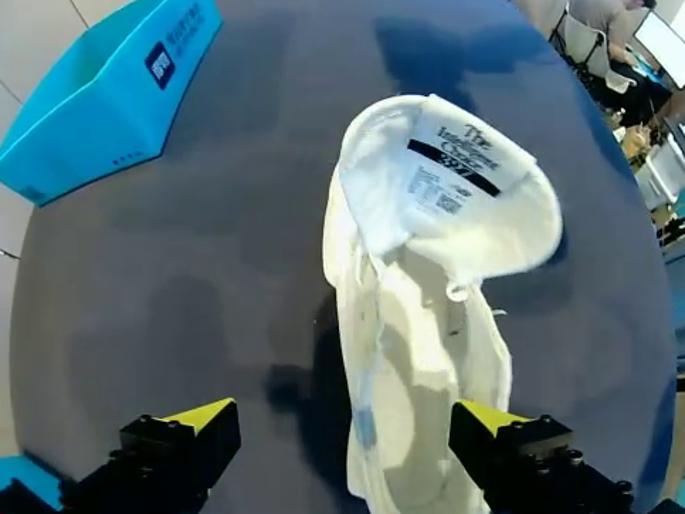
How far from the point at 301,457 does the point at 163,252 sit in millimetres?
224

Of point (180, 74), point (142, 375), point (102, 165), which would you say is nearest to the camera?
point (142, 375)

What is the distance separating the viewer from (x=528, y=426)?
2.50 inches

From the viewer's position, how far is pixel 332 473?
0.185m

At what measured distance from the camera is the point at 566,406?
18.8 cm

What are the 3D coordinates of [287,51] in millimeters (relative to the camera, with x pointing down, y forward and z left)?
(-297, 353, 79)

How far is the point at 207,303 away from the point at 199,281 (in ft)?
0.072

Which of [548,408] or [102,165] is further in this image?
[102,165]

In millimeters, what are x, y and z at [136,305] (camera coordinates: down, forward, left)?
(41, 239, 200)

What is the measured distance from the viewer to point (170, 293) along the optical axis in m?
0.241

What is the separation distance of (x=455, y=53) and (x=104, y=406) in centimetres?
62.0

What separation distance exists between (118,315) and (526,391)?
387 mm

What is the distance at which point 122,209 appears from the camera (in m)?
0.279

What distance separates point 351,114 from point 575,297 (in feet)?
0.959

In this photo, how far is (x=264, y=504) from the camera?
0.576 feet

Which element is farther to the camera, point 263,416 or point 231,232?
point 231,232

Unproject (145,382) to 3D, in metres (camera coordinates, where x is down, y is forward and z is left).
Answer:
(0.109, 0.214, 0.182)

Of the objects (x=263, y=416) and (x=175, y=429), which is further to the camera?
(x=263, y=416)

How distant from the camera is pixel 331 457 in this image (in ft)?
0.623

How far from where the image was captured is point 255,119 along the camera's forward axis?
30.4 cm

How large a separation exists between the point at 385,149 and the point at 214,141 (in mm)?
273

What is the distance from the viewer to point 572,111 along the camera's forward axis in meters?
0.306

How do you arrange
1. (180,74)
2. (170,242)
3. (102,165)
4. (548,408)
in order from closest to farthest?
(548,408) < (170,242) < (102,165) < (180,74)
